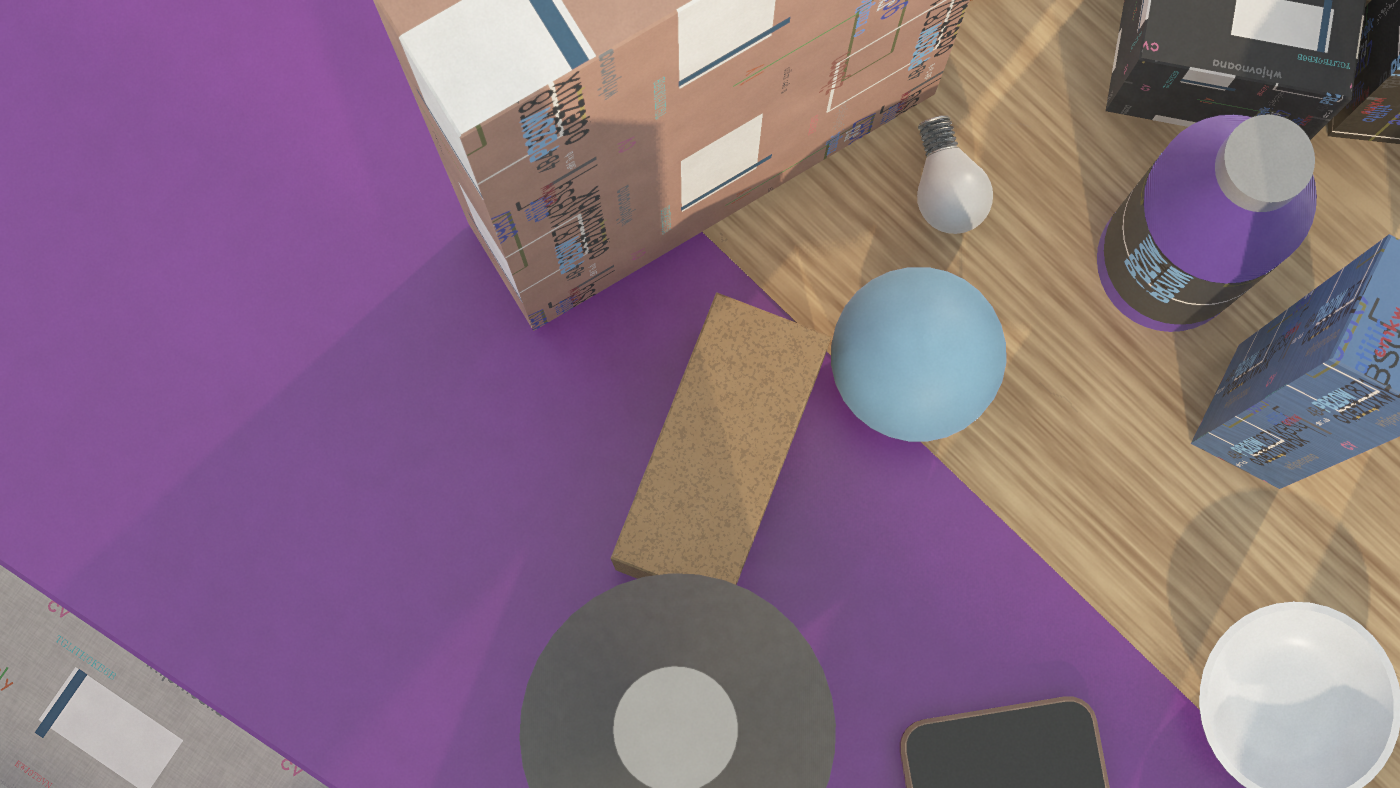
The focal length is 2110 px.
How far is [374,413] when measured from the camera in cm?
83.7

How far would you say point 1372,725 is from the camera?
0.804 meters

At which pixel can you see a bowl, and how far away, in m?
(1300, 699), 0.815 m

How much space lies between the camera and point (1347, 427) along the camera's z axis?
0.710 m

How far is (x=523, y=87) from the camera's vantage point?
0.577 m

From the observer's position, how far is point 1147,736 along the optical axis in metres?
0.817

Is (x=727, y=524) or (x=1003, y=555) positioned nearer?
(x=727, y=524)

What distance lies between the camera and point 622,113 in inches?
25.12

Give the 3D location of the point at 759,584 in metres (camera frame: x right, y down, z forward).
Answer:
(0.023, 0.075, 0.826)

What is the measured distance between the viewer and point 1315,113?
2.664 ft

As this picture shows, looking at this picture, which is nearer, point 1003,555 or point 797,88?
point 797,88

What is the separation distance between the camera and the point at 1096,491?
83.2cm

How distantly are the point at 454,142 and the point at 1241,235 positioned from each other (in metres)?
0.281

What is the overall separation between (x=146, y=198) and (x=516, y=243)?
0.219 metres

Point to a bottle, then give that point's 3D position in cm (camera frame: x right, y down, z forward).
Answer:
(1209,220), at (17.5, -6.0, 72.5)

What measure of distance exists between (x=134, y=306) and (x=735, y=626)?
0.374 meters

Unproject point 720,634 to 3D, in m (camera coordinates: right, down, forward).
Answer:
(0.005, 0.064, 0.561)

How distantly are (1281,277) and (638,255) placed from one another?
0.847 feet

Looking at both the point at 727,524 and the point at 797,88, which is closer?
the point at 797,88
